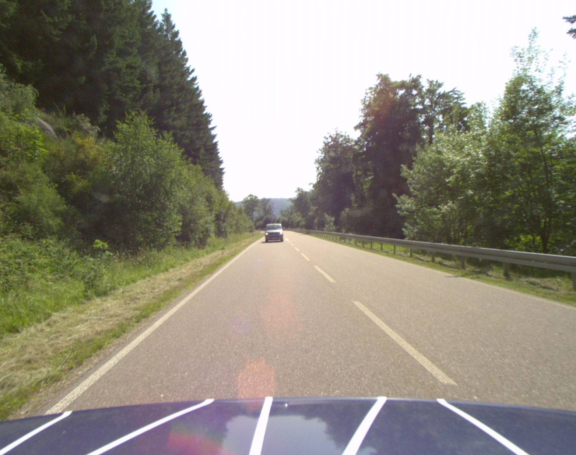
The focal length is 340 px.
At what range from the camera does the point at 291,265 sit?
1434 centimetres

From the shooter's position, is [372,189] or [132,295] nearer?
[132,295]

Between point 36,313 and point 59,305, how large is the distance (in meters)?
0.74

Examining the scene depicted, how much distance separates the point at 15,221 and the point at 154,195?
201 inches

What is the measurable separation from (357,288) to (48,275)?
8.22 meters

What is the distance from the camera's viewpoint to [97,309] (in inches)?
281

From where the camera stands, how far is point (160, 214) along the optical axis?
14070 mm

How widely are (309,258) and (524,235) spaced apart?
30.6 ft

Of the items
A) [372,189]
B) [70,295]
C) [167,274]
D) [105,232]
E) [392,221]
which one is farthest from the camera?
[372,189]

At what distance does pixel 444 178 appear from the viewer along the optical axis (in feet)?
62.2

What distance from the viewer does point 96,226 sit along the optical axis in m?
13.7

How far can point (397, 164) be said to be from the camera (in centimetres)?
4319

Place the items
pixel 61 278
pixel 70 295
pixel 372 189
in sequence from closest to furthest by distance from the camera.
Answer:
pixel 70 295
pixel 61 278
pixel 372 189

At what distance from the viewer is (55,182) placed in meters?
14.5

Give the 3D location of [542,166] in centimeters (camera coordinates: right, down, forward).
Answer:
(952, -227, 1320)

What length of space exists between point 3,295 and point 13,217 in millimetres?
3926

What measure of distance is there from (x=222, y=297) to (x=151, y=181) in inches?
318

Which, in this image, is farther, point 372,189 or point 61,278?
point 372,189

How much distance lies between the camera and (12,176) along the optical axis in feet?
34.9

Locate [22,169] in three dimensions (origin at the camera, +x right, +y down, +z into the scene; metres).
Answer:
(-9.18, -2.01, 11.07)

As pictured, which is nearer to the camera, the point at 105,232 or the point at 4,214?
the point at 4,214

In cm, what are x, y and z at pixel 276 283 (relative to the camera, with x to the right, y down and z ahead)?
(-38, 166, 993)

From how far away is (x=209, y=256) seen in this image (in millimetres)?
20782
